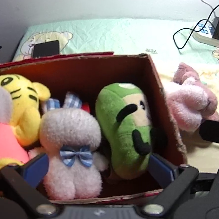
(1) How far is the red cardboard box at column 58, row 63 from me, looking through this camera in millimeters?
Solution: 248
(2) How far is the black phone at column 46, row 49 from me, looking through this camera in millimeters?
Solution: 449
(3) How far is the green plush at column 124, row 124 from me, looking through this camera in millimeters?
Solution: 217
(4) How far is the pink plush at column 189, row 105 from me, looking through this camera in millimeters?
Solution: 257
(5) How far is the blue bow at column 78, row 155 from me, looking through this camera in millimeters?
Solution: 205
